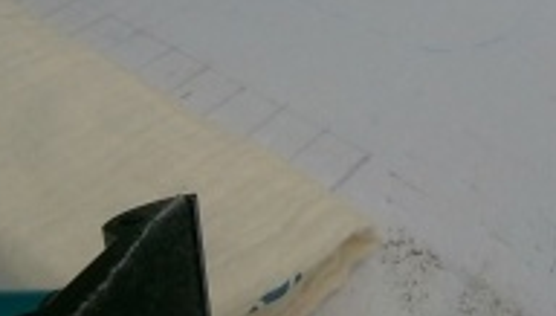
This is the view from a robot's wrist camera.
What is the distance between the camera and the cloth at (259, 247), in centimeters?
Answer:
16.8 centimeters
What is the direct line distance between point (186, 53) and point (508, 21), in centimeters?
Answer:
13.3 centimeters
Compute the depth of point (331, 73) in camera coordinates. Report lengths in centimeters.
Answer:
24.4 centimeters
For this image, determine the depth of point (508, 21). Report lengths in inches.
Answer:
10.2 inches
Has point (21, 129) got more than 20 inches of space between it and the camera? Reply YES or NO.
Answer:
NO
